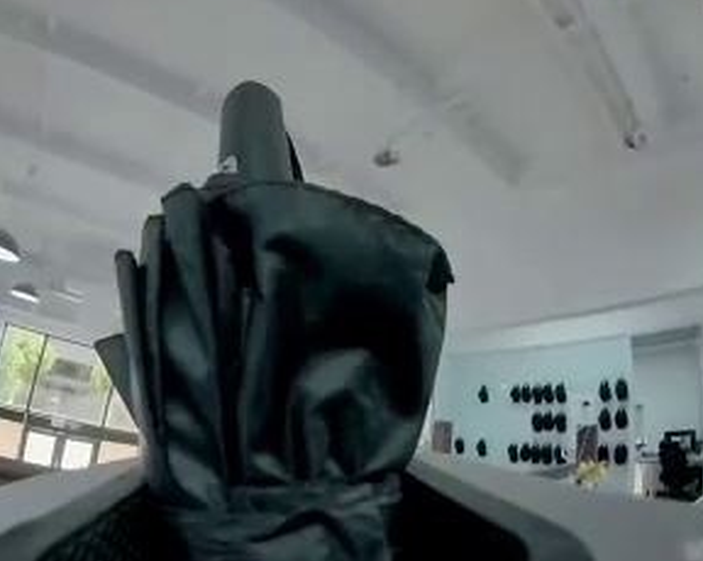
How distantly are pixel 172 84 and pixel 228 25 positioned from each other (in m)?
0.90

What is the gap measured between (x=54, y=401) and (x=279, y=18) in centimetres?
718.2

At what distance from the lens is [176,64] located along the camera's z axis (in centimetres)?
268.4

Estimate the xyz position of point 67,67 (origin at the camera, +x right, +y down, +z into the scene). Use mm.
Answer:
(-2495, -1998, 2425)

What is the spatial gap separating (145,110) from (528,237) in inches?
154.98

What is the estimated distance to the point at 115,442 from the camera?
5.99 meters

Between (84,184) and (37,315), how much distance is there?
3.61 meters

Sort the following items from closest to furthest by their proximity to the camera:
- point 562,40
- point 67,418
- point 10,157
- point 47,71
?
1. point 562,40
2. point 47,71
3. point 10,157
4. point 67,418

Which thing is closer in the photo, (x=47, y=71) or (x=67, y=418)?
(x=47, y=71)

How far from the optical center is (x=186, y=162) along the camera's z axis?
3.80 metres

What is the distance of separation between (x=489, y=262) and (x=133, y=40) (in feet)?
12.82

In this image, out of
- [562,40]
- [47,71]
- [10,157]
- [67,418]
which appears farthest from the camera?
[67,418]

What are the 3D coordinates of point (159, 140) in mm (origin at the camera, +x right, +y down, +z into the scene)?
(-2015, -1542, 3454)

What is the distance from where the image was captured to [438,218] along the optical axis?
14.673 feet

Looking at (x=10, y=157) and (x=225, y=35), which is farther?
(x=10, y=157)

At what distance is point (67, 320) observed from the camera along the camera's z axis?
560.3cm

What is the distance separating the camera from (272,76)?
2857 millimetres

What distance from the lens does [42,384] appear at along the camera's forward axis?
5.14 meters

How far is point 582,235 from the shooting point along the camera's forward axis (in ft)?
10.19

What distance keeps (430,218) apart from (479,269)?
3.444 ft

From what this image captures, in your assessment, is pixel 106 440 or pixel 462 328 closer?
pixel 462 328

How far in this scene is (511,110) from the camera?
297.0cm

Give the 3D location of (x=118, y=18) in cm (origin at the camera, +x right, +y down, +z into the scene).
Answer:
(-175.2, -213.2, 216.4)
